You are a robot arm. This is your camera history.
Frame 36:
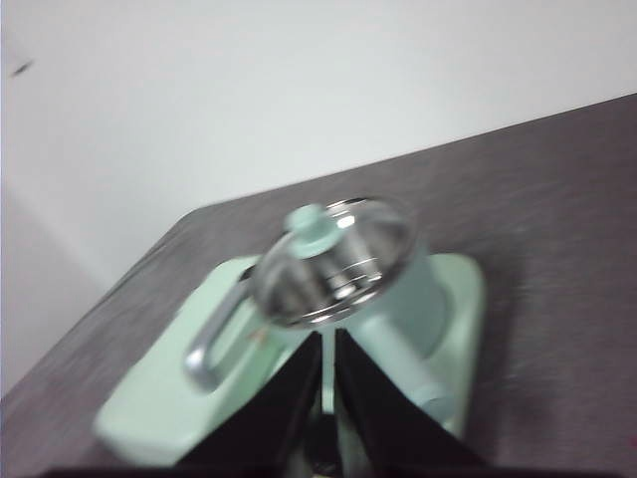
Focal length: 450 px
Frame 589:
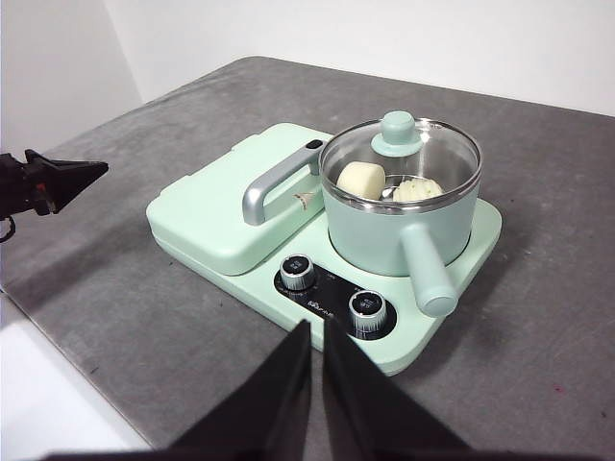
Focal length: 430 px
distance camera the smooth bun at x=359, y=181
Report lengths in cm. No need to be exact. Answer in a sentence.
The camera is separated from the smooth bun at x=359, y=181 by 44 centimeters.
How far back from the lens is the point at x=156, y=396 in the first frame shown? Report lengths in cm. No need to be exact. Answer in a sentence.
The picture puts the point at x=156, y=396 in the first frame shown at a depth of 43 centimeters.
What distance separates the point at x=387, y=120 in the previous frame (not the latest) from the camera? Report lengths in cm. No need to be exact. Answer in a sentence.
The picture puts the point at x=387, y=120 in the previous frame (not the latest) at a depth of 80 centimeters.
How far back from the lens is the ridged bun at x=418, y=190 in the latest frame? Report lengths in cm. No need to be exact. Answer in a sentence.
The camera is separated from the ridged bun at x=418, y=190 in the latest frame by 42 centimeters.
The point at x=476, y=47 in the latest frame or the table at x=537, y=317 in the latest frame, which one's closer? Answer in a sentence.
Comparing how far the table at x=537, y=317 in the latest frame and the point at x=476, y=47 in the latest frame are from the camera, the nearer is the table at x=537, y=317 in the latest frame.
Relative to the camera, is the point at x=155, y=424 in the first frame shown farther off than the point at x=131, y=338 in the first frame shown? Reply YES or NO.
NO
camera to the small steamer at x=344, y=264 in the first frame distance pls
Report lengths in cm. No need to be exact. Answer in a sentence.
Judging by eye, the small steamer at x=344, y=264 in the first frame is 40 centimeters from the camera.
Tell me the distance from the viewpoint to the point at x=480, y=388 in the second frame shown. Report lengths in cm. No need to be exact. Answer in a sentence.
The scene depth at the point at x=480, y=388 in the second frame shown is 39 centimeters.
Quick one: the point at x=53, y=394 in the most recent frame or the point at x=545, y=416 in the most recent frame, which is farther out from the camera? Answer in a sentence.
When the point at x=545, y=416 in the most recent frame and the point at x=53, y=394 in the most recent frame are compared by camera distance, the farther is the point at x=53, y=394 in the most recent frame.
